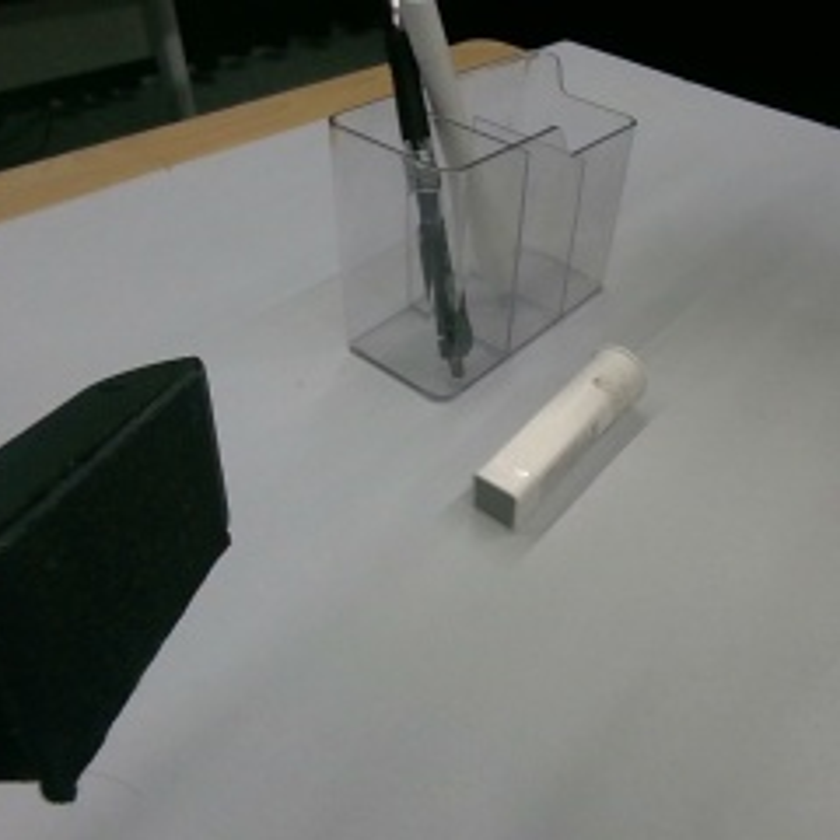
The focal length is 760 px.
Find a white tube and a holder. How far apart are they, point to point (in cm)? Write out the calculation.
White tube: at (589, 404), depth: about 28.7 cm
Holder: at (533, 166), depth: about 28.0 cm
Difference across the image: about 9.0 cm
Depth difference = 28.7 - 28.0 = 0.7 cm
Straight-line distance = sqrt(difference across the image^2 + depth difference^2) = sqrt(9.0^2 + 0.7^2) = 9.0 cm
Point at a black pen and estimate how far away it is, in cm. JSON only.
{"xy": [425, 180], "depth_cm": 25.2}
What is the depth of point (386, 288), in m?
0.296
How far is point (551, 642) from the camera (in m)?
0.236
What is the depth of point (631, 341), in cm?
35.7
